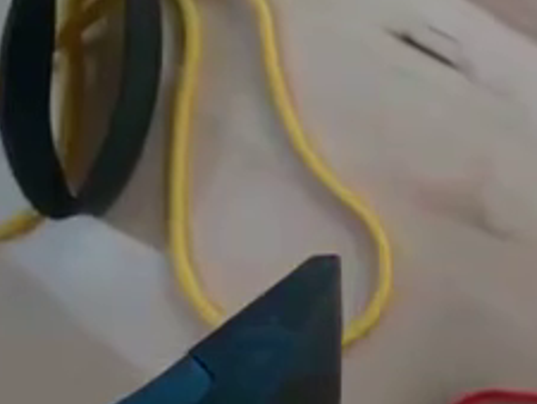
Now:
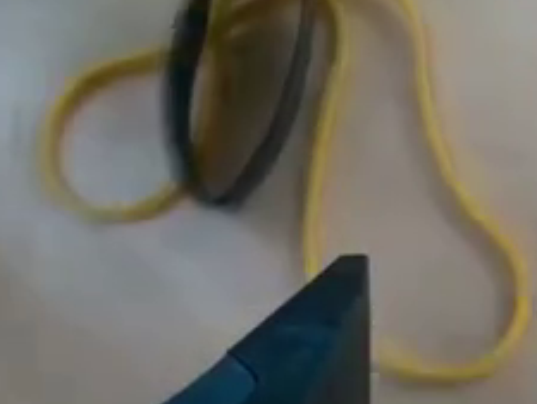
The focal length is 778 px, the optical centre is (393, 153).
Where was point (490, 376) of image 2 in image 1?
[364, 345]
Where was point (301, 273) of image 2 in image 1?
[176, 271]
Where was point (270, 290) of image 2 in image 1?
[146, 288]
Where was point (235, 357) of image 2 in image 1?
on the gripper
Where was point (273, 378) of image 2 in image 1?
on the gripper
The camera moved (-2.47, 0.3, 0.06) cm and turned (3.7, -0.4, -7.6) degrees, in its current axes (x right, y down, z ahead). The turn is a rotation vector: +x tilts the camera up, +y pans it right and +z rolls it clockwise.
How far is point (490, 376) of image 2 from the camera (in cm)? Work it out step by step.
Same point in image 1: (364, 345)
Lens distortion: small
With the camera's turn undone = (364, 345) rotated by (-3.7, 0.4, 7.6) degrees = (340, 394)
Disparity in x = 340 - 490 = -150 px
Pixels from centre = 340 - 393 = -53 px
Depth = (focal length · move right - pixels from centre · move ahead) / disparity = (778 · (-2.47) - (-53) · 0.06) / (-150) = (-1921.66 - (-3.18)) / (-150) = -1918.48 / (-150) = 12.8 cm
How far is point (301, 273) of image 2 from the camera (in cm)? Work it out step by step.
Same point in image 1: (176, 271)
Lens distortion: small
With the camera's turn undone = (176, 271) rotated by (-3.7, 0.4, 7.6) degrees = (162, 293)
Disparity in x = 162 - 301 = -139 px
Pixels from centre = 162 - 393 = -231 px
Depth = (focal length · move right - pixels from centre · move ahead) / disparity = (778 · (-2.47) - (-231) · 0.06) / (-139) = (-1921.66 - (-13.86)) / (-139) = -1907.8 / (-139) = 13.7 cm
